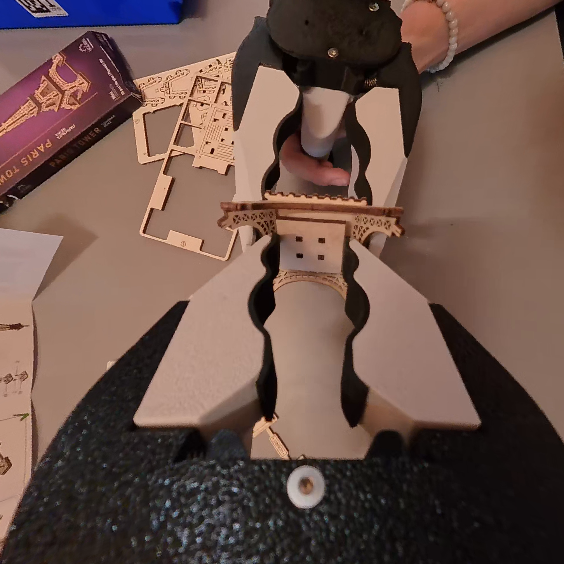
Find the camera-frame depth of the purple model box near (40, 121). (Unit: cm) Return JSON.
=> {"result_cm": 31.9}
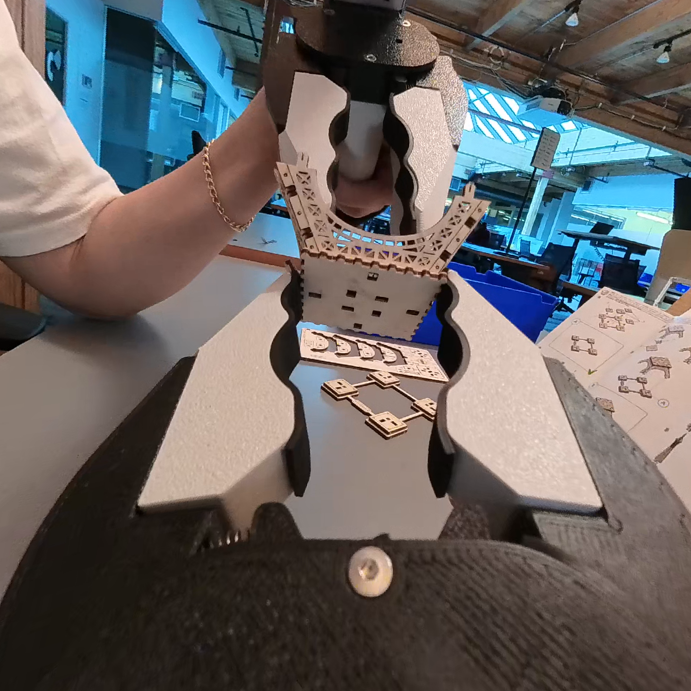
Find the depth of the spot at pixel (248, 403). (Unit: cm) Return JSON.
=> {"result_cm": 8.2}
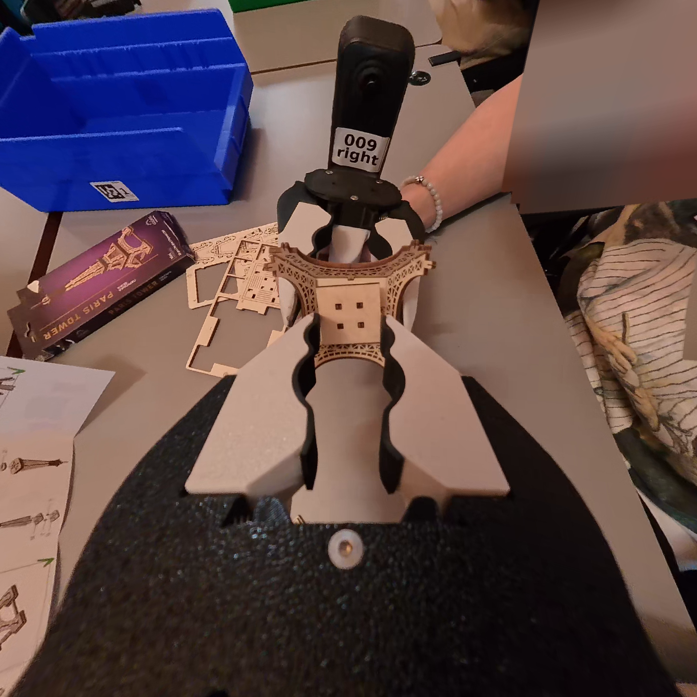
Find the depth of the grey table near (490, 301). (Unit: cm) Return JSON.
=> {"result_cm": 30.9}
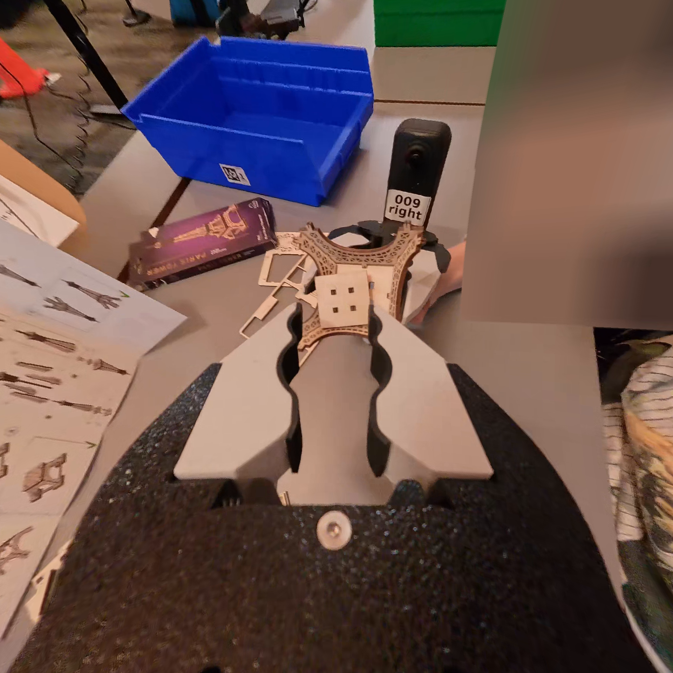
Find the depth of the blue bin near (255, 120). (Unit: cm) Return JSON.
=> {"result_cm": 52.5}
